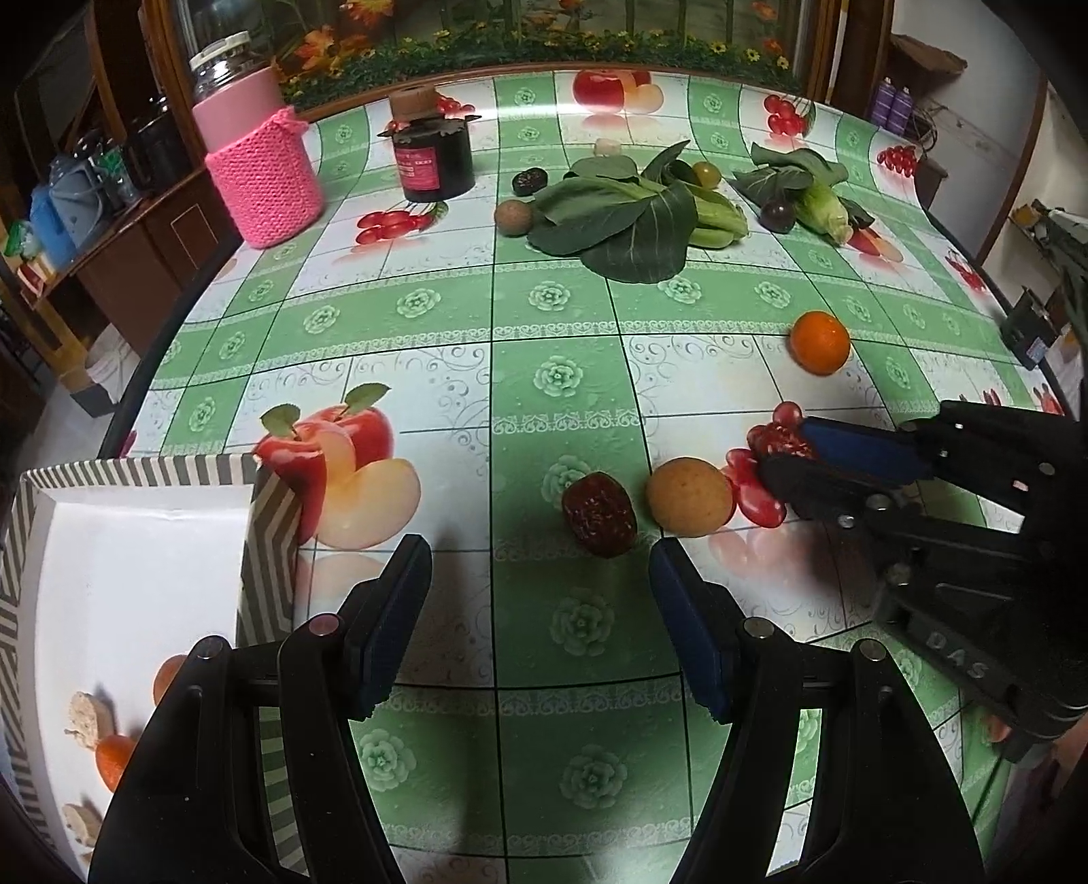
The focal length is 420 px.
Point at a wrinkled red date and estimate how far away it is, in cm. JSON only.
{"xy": [598, 511], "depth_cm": 12.7}
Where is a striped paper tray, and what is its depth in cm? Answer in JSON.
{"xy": [202, 545], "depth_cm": 13.0}
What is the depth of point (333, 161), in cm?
32.7
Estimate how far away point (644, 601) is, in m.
0.13
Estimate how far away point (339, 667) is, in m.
0.07
